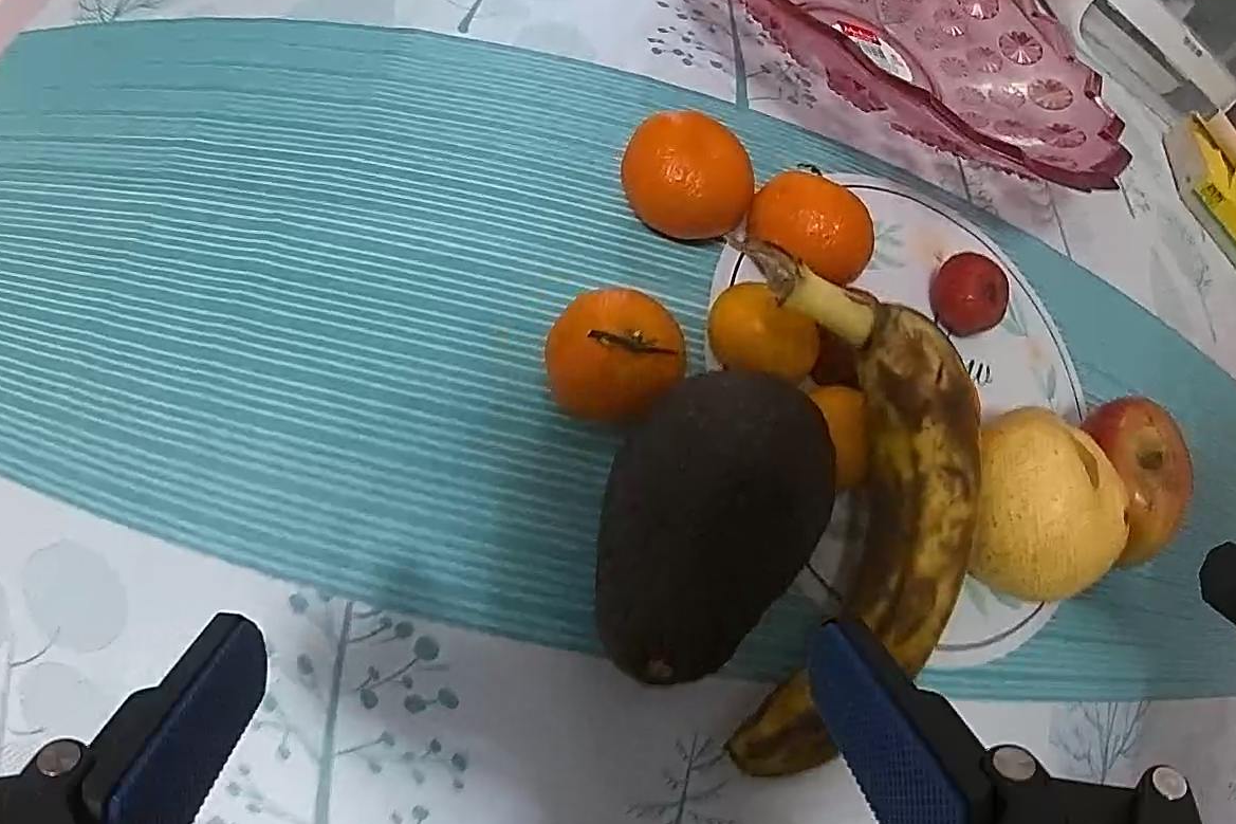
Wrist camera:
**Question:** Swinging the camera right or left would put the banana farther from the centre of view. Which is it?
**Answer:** left

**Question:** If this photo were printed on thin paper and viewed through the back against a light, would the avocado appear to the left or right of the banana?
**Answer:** right

